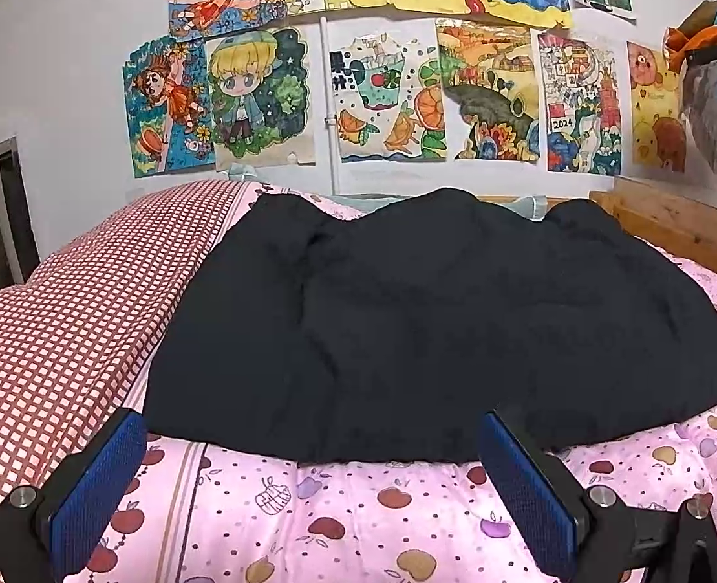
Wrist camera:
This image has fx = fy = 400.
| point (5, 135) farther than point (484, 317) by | 23.8 inches |
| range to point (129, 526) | 6.3 inches |
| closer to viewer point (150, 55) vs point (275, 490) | point (275, 490) |
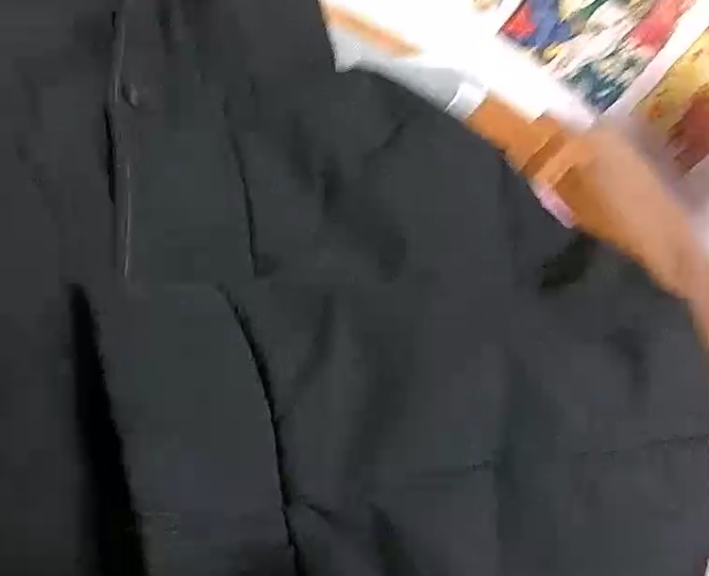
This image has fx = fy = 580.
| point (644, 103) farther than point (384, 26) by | 7.5 inches |
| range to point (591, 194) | 29.9 inches |
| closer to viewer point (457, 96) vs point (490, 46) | point (457, 96) |
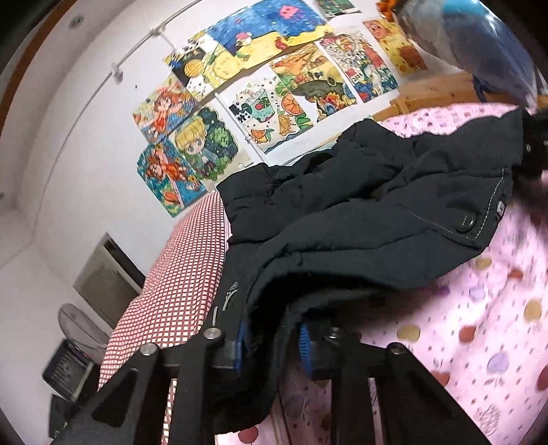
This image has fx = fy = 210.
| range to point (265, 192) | 17.9 inches |
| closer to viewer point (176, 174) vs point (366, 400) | point (366, 400) |
